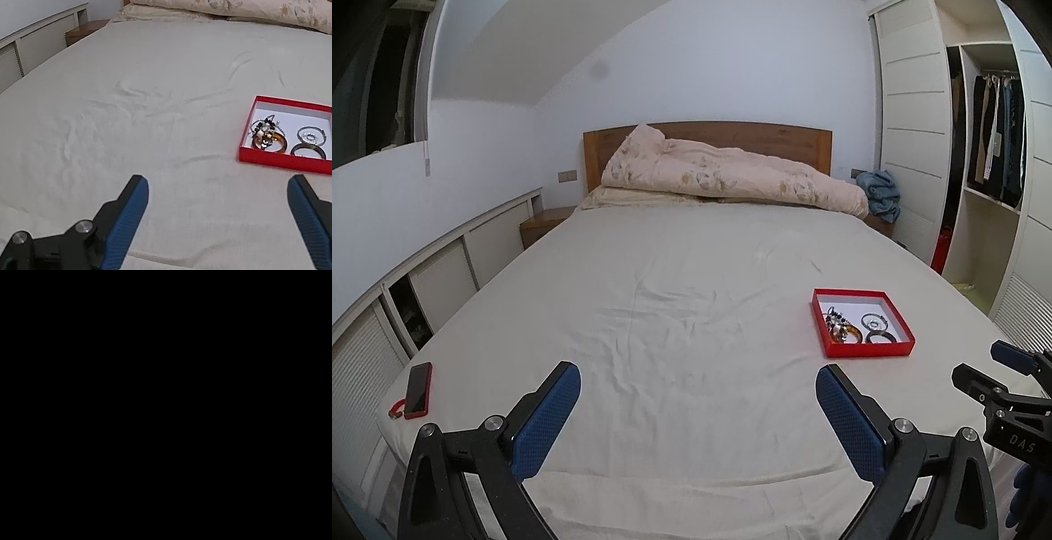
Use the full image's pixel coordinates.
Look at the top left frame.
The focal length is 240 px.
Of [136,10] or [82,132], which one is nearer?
[82,132]

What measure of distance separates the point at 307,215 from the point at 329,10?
1.600 meters

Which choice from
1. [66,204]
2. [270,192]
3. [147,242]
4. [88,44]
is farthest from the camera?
[88,44]

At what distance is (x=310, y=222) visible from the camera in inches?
3.06

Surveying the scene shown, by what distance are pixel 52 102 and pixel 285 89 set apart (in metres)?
0.744

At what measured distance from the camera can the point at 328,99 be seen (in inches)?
23.20

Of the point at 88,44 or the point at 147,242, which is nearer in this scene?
the point at 147,242

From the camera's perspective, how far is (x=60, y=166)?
495 mm

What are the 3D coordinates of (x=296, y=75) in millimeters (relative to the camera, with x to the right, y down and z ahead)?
(443, -201, 722)

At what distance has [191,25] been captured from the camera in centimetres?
135.1

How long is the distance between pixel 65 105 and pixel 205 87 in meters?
0.437

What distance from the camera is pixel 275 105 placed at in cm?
55.6

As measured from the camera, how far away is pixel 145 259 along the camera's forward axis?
0.321m

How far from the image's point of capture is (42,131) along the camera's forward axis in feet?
1.987

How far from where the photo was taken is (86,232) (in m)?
0.081

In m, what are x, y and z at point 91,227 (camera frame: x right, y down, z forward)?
(-0.029, 0.034, 0.082)

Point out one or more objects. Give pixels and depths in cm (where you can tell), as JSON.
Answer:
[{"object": "amber bangle", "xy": [268, 139]}, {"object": "shallow red tray", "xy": [291, 159], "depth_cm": 39.7}, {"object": "silver bracelet", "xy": [311, 135]}, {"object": "rolled floral duvet", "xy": [245, 0], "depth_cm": 126.9}, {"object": "bed", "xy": [143, 124], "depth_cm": 58.4}]

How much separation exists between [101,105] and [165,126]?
0.225 m
